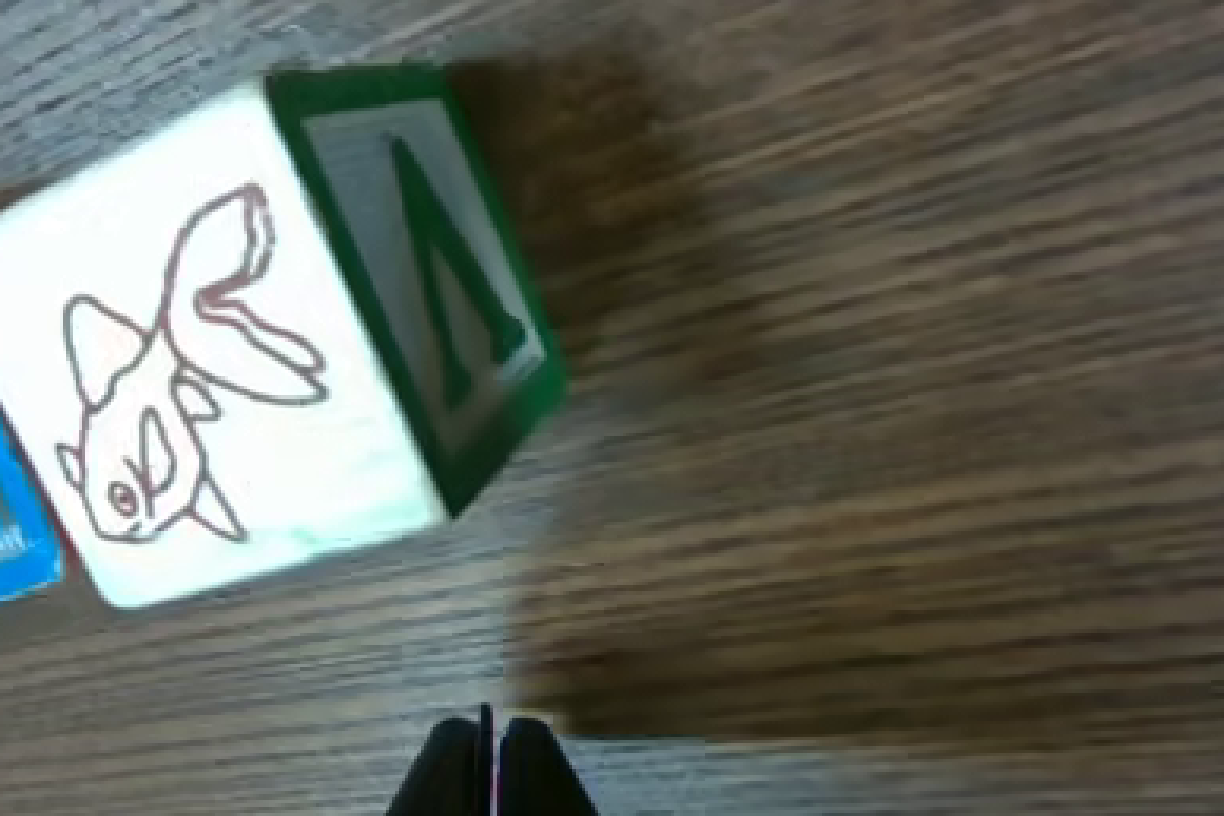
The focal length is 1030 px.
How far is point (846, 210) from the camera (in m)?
0.078
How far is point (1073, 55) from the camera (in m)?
0.070
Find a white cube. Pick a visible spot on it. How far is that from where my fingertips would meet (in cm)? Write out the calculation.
Where the fingertips would meet: at (491, 766), depth ~ 9.5 cm
White cube: at (260, 340), depth ~ 6.4 cm
Ahead = object depth - fingertip depth = 6.4 - 9.5 = -3.1 cm
Right of the fingertips ~ -1.4 cm
Down from the fingertips ~ -3.8 cm
Distance = sqrt(ahead**2 + right**2 + down**2) = sqrt((-3.1)**2 + (-1.4)**2 + (-3.8)**2) = 5.1 cm
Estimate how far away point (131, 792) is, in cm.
12.6
